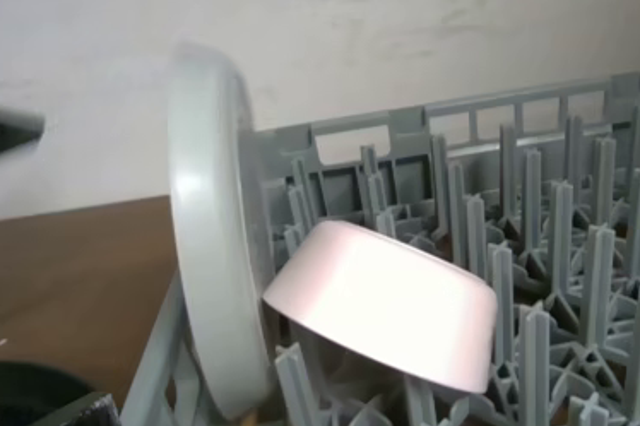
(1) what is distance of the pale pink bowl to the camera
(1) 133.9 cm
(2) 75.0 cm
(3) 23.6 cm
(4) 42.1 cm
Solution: (3)
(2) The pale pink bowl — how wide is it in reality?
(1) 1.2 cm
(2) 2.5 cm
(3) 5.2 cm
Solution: (3)
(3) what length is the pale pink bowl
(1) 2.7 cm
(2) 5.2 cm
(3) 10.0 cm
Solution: (3)
